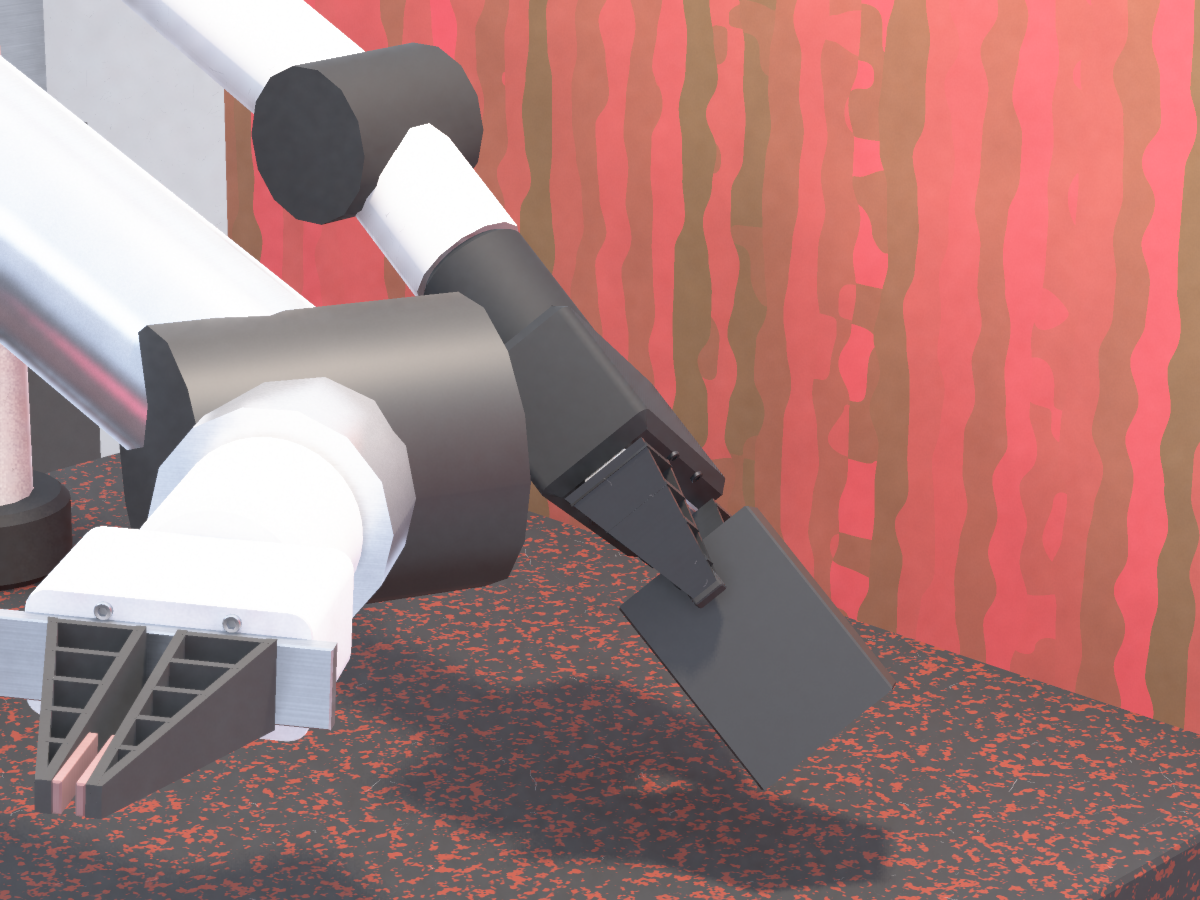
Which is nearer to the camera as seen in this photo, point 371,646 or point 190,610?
point 190,610

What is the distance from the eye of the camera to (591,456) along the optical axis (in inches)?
41.33

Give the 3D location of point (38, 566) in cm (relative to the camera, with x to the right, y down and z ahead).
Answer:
(-24.9, 5.2, 134.5)

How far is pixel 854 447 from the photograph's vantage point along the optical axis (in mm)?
1301

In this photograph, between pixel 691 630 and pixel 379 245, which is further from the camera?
pixel 379 245

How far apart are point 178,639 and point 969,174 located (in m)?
0.55

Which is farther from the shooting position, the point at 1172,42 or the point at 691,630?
the point at 1172,42

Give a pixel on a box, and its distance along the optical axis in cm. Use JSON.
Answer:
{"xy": [761, 650], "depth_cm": 105.8}

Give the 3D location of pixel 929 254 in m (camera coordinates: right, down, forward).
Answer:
(0.136, -0.080, 1.249)

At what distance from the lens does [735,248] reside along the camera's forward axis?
1.32 m

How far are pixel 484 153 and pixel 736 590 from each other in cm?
41.7

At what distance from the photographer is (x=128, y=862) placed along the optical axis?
108.7 centimetres

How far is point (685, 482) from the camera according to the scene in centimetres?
111.8

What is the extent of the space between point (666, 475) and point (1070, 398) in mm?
225

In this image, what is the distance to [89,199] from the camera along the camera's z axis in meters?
0.97

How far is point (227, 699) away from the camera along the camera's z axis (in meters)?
0.76

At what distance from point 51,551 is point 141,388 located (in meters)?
0.42

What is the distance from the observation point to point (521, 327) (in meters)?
1.11
